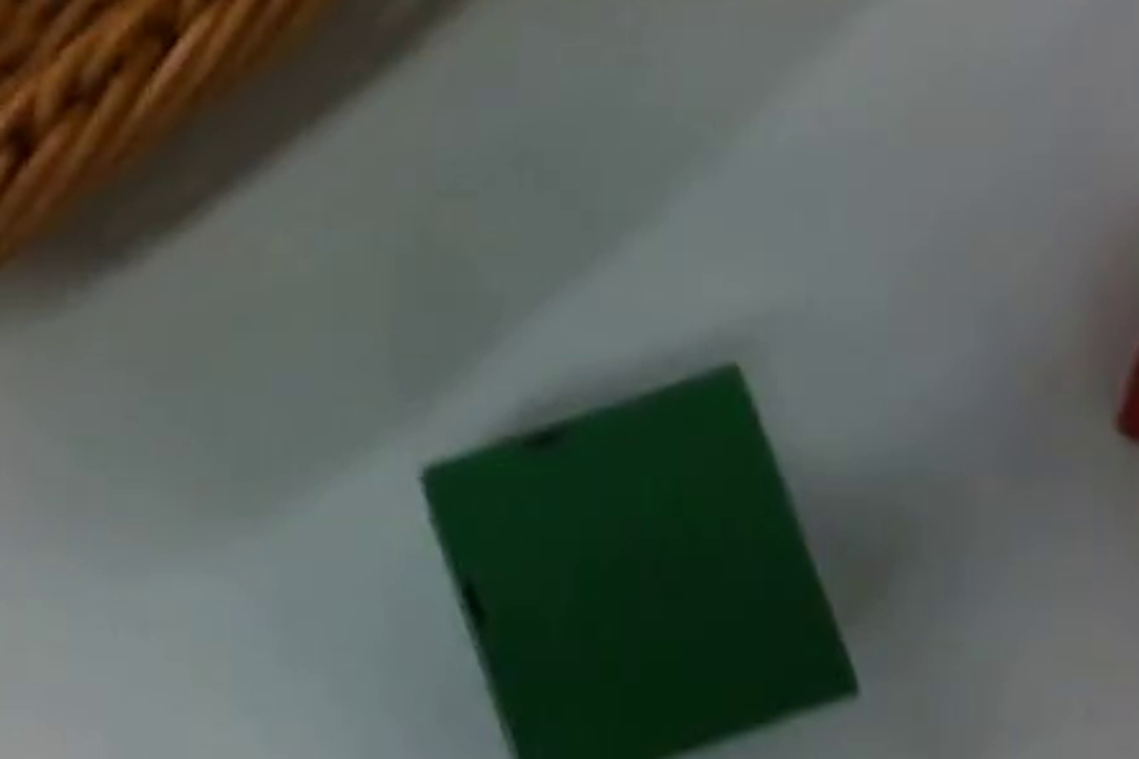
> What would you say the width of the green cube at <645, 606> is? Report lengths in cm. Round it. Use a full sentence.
To fit around the green cube at <645, 606>, the fingers should spread 5 cm.
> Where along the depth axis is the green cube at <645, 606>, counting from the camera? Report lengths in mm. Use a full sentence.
The green cube at <645, 606> lies at roughly 221 mm from the camera.
